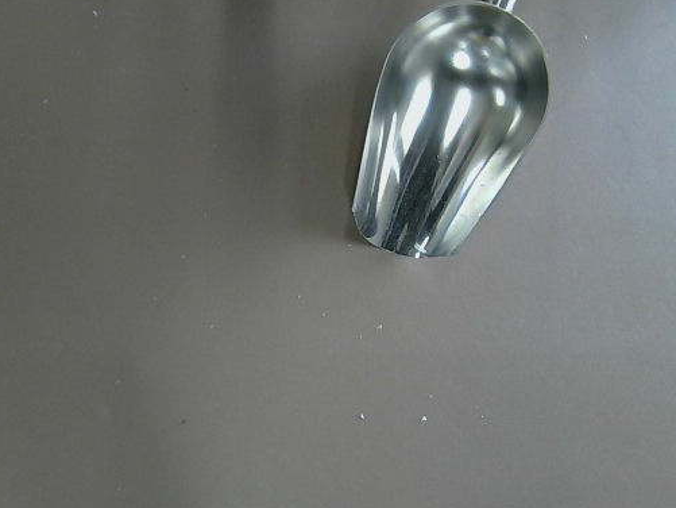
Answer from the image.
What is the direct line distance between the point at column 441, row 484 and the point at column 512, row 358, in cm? 9.0 cm
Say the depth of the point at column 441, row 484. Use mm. 393 mm
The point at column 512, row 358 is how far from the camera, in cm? 39.8 cm
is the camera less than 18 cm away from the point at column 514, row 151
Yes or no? No
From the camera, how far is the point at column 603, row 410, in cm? 41.0 cm
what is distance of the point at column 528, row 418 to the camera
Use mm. 401 mm
